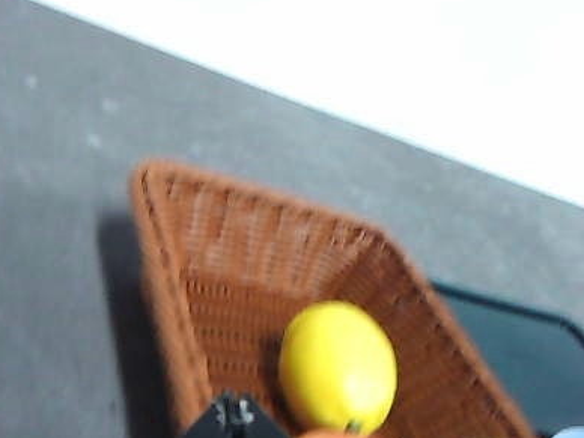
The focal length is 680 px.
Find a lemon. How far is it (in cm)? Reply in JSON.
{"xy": [337, 361], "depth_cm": 32.4}
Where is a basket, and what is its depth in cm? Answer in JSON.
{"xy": [241, 255], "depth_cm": 43.1}
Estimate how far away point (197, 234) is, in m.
0.41
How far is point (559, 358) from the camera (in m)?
0.57
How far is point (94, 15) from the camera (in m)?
0.72
